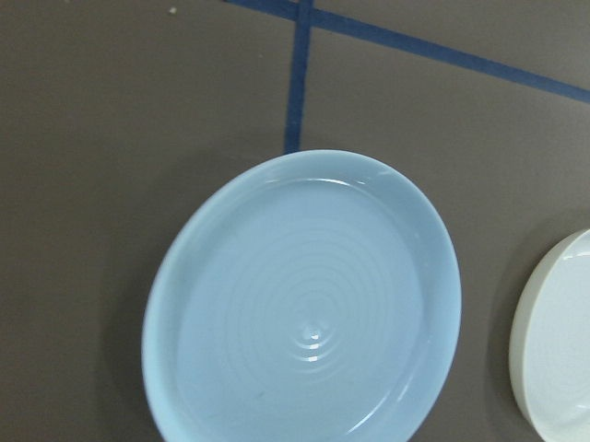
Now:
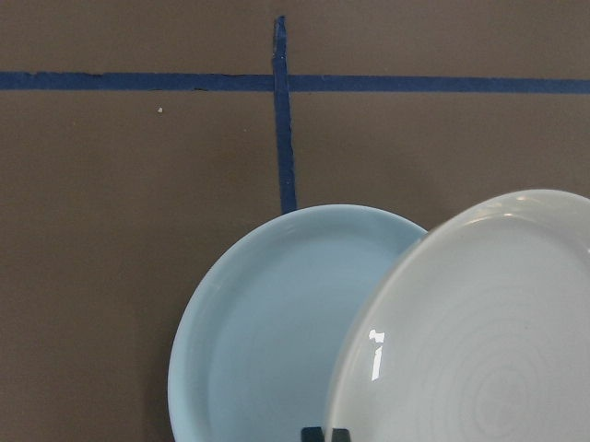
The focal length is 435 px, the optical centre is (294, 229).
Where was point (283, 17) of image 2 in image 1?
out of view
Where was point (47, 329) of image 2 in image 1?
out of view
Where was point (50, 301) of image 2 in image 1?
out of view
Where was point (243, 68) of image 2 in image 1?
out of view
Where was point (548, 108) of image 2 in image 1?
[476, 91]
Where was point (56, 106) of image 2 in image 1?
out of view
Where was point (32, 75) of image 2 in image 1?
out of view
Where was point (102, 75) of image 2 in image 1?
out of view
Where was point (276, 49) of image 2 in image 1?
out of view
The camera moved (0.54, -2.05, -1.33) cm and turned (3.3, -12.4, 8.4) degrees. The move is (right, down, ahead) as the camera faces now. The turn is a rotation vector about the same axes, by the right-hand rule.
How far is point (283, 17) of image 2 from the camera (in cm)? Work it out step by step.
Same point in image 1: out of view, so can't triangulate
Depth ≈ 25.0 cm
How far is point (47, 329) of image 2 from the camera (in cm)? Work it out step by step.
Same point in image 1: out of view, so can't triangulate
Depth ≈ 22.5 cm
